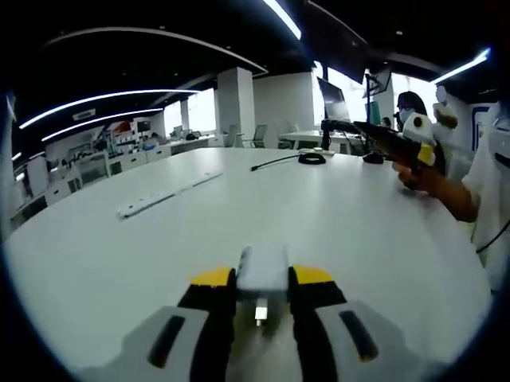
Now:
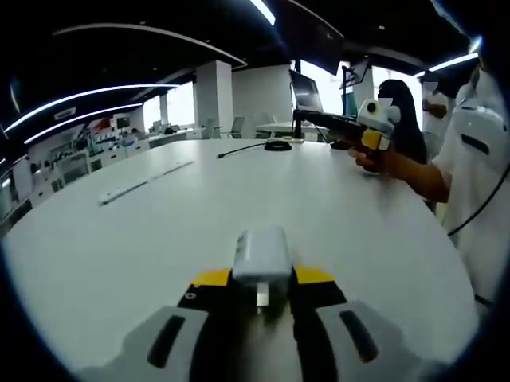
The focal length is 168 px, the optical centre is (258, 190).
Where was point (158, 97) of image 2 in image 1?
[178, 102]
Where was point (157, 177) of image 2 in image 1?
[185, 190]
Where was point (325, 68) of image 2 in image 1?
[351, 76]
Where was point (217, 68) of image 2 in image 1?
[238, 74]
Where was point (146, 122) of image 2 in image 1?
[166, 126]
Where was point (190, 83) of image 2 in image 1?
[211, 90]
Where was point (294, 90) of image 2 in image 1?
[323, 99]
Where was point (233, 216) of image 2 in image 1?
[287, 247]
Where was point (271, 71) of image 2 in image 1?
[292, 78]
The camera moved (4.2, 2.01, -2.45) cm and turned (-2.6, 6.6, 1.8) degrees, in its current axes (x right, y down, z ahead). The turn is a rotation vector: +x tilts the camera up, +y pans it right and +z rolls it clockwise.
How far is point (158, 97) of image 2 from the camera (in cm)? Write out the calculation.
In image 1: (178, 102)
Lens distortion: too large to triangulate
Estimated depth ≈ 531.8 cm
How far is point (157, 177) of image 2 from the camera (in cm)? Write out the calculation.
In image 1: (185, 190)
Lens distortion: too large to triangulate
Estimated depth ≈ 35.5 cm
